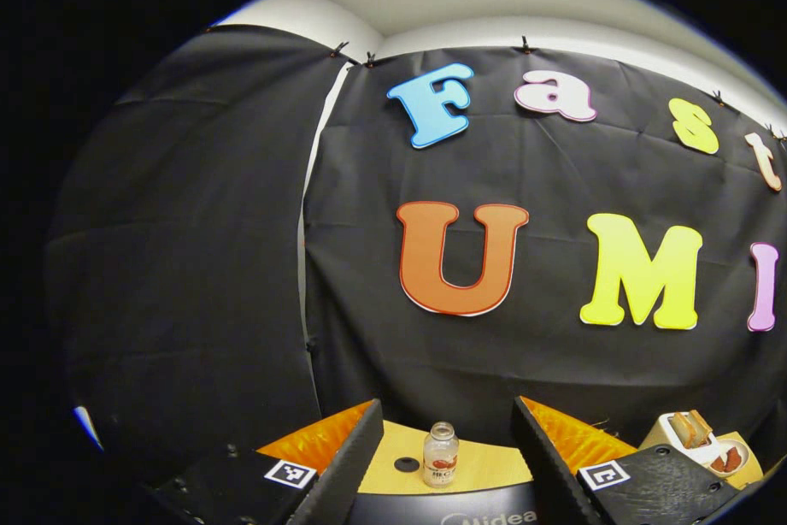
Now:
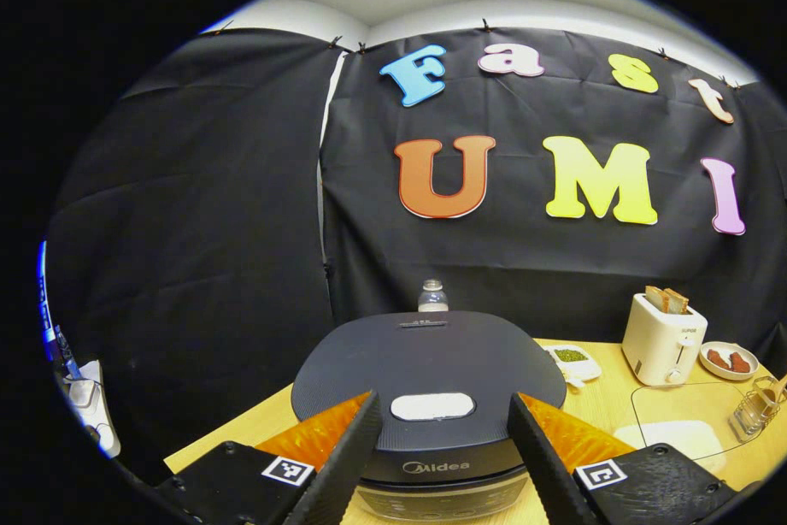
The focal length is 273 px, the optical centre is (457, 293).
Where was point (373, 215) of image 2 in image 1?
[365, 297]
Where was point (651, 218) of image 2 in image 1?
[691, 322]
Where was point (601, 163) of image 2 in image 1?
[651, 254]
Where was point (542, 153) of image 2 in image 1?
[584, 237]
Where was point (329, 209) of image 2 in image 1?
[312, 280]
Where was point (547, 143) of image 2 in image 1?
[592, 222]
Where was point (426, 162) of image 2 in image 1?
[437, 236]
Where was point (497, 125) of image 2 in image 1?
[533, 190]
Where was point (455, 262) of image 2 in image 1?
[463, 367]
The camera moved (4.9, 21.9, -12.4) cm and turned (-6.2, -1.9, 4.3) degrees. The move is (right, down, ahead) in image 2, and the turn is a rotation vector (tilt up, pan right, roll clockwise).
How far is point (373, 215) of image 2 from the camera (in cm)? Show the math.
Same point in image 1: (365, 297)
Lens distortion: too large to triangulate
Depth by eye ~ 74.3 cm
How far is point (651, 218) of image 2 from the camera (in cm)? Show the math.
Same point in image 1: (691, 322)
Lens distortion: too large to triangulate
Depth by eye ~ 58.6 cm
